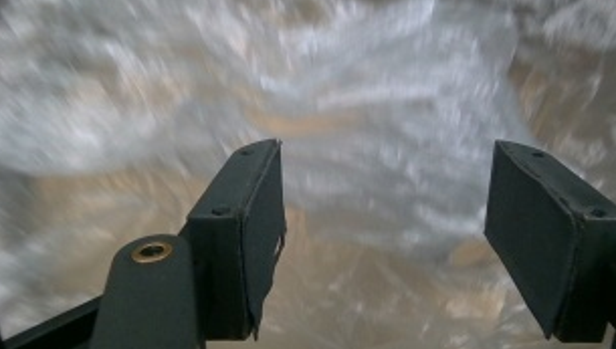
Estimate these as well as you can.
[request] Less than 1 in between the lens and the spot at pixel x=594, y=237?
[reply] no
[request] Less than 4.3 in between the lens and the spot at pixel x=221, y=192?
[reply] yes
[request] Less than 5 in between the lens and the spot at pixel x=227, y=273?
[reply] yes
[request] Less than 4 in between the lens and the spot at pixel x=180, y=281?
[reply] yes
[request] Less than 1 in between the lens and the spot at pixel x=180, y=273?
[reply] no
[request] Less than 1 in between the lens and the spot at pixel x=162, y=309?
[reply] no
